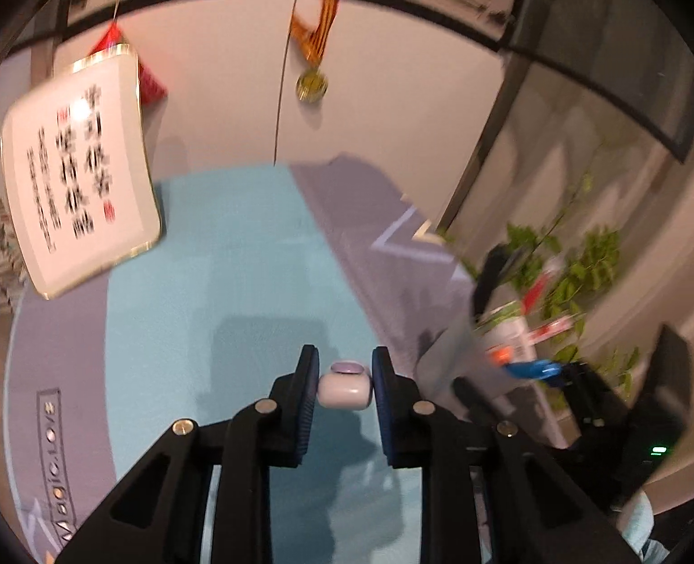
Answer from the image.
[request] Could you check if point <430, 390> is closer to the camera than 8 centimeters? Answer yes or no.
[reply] no
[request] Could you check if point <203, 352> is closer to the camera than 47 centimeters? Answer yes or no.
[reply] yes
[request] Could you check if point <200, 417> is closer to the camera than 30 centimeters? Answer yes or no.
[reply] yes
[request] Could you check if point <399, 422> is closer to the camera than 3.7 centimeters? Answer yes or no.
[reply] no
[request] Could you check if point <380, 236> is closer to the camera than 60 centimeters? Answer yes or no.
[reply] yes
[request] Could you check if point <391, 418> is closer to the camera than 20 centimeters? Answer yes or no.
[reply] yes
